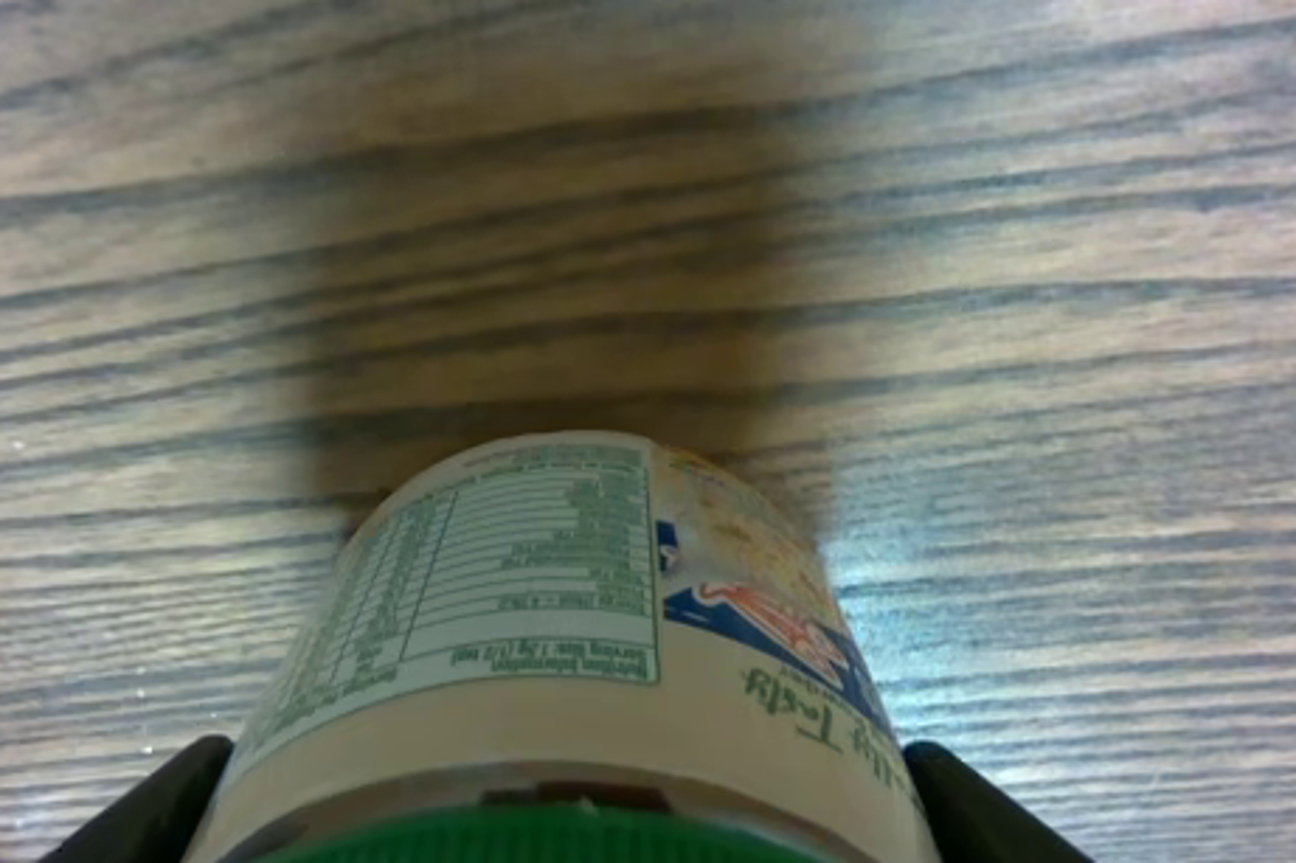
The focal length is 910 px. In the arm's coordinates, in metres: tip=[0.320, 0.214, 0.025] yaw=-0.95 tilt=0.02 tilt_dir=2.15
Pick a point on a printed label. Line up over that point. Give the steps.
Printed label: pixel (577, 642)
Spot straight below the gripper: (598, 615)
Error right in the picture ≈ 0.000 m
Error up in the picture ≈ 0.027 m, after correcting for the viewing angle (in raw pixels, the point is below the landing spot)
Picture right, in the arm's axes = (cos(yaw), sin(yaw)) = (cos(-0.95), sin(-0.95)) = (0.582, -0.813)
Picture up, in the arm's axes = (-sin(yaw), cos(yaw)) = (0.813, 0.582)
Move = error right · picture right + error up · picture up = 0.000 · (0.582, -0.813) + 0.027 · (0.813, 0.582) = (0.022, 0.016) m
New position = tip + move = (0.320, 0.214) + (0.022, 0.016) = (0.342, 0.230) m
Length of the move = √(0.022² + 0.016²) = 0.027 m
Lined up already (within 0.02 m)? 0.027 ≥ 0.02, so no
